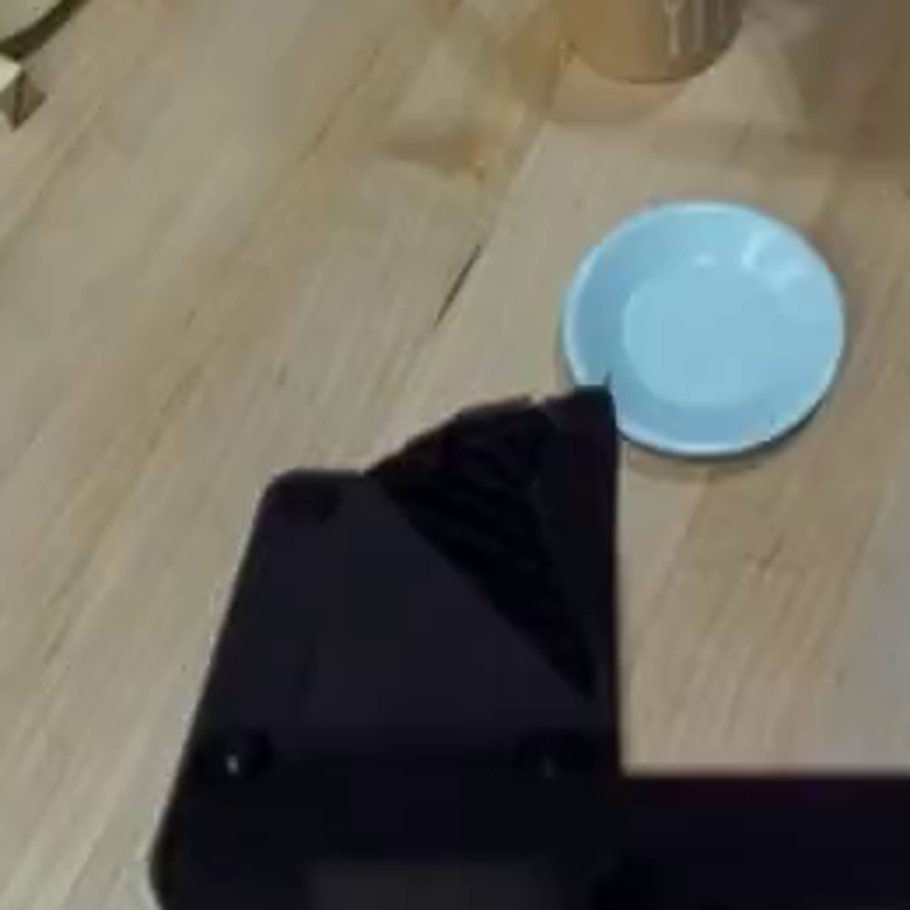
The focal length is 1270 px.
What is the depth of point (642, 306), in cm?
36.8
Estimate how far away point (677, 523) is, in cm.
34.2
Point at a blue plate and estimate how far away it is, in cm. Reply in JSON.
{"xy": [705, 327], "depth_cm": 36.5}
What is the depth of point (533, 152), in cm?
39.8
